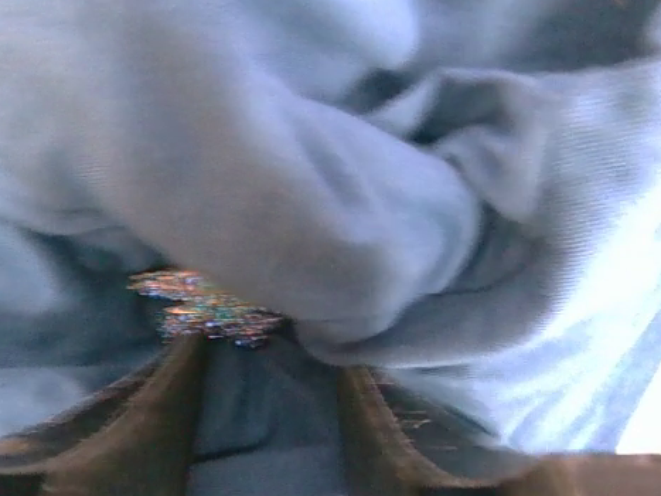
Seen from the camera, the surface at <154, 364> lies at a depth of 11.4 cm.
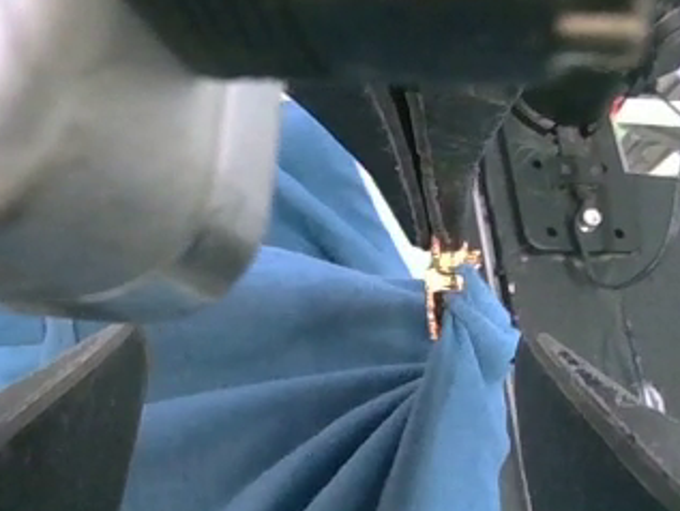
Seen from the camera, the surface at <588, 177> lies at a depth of 45.1 cm.
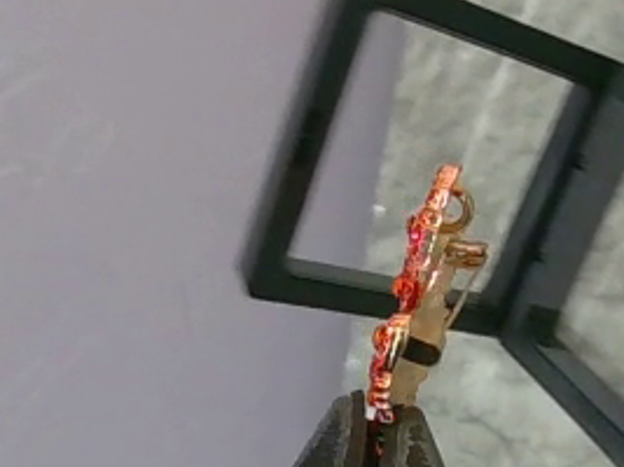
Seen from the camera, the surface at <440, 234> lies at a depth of 14.0 cm.
